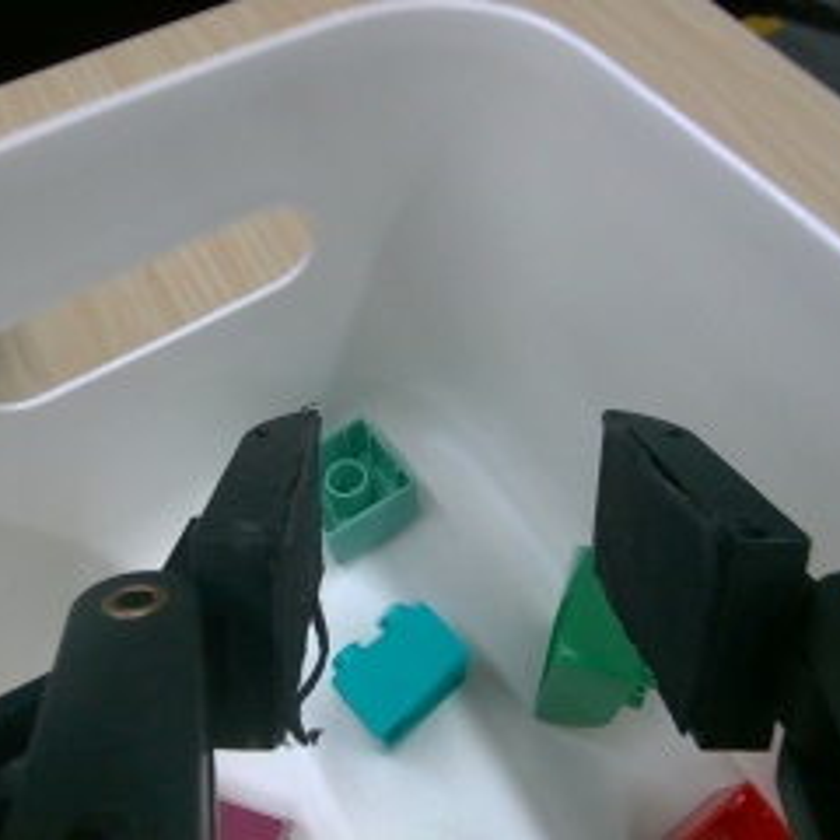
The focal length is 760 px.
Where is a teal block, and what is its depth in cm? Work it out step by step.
Location: (400, 666)
Opposite edges: (354, 709), (447, 624)
Size in pixels = √((447 − 354)² + (709 − 624)²) = 126 px
Real size ≈ 3.2 cm
Depth = focal length × real size ÷ size in pixels = 760 × 3.2 ÷ 126 = 19.3 cm
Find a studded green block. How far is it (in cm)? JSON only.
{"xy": [362, 488], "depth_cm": 22.6}
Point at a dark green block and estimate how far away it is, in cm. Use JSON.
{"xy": [582, 673], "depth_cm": 17.9}
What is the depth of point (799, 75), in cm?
35.8
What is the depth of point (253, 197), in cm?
16.2
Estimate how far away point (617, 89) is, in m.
0.133
